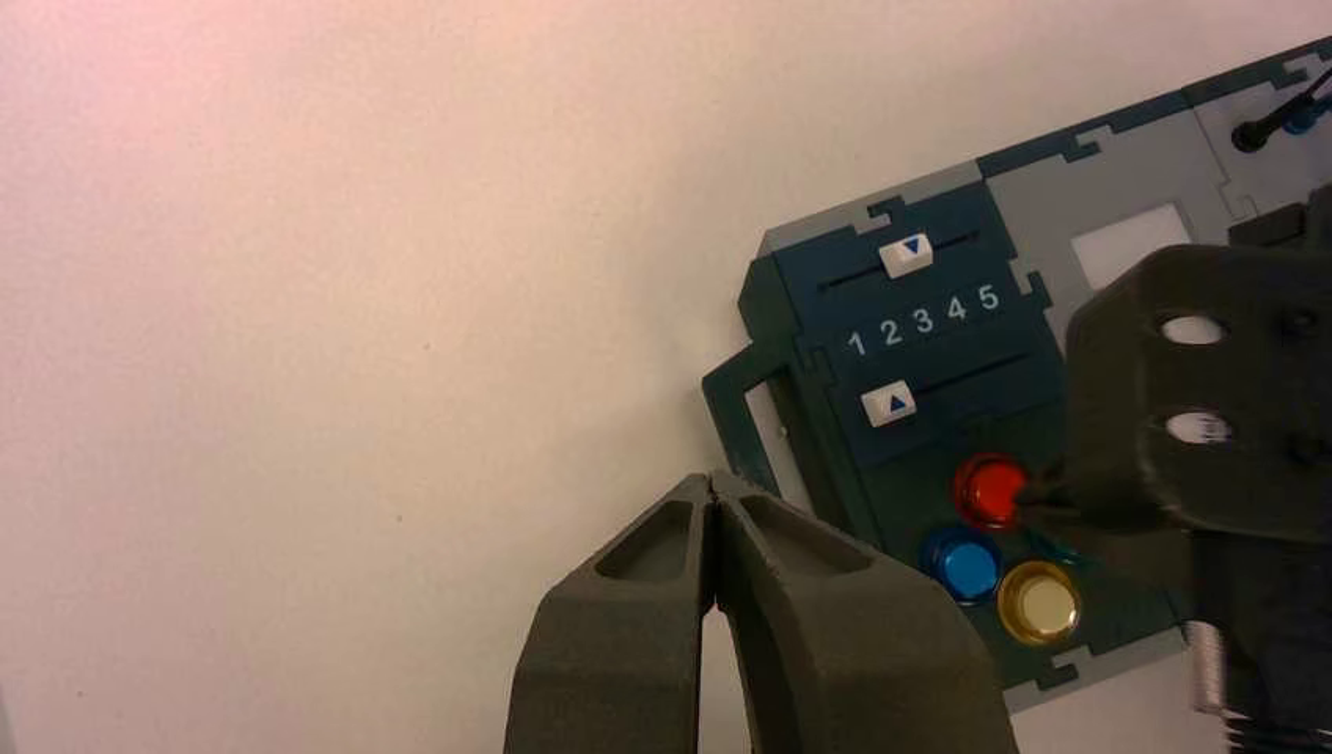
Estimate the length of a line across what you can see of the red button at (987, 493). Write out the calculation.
Actual span ≈ 2.9 cm
Endpoints: (979, 525), (997, 455)
Apparent span = √((997 - 979)² + (525 - 455)²) = 72 px
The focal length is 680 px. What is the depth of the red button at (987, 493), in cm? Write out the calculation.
Depth = focal length × actual span / apparent span = 680 × 2.9 / 72 = 27.4 cm
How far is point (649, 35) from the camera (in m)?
0.400
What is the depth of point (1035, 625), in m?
0.264
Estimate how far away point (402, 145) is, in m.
0.395
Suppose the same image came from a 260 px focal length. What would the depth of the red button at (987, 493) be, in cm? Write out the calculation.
Depth = focal length × actual span / apparent span = 260 × 2.9 / 72 = 10.5 cm
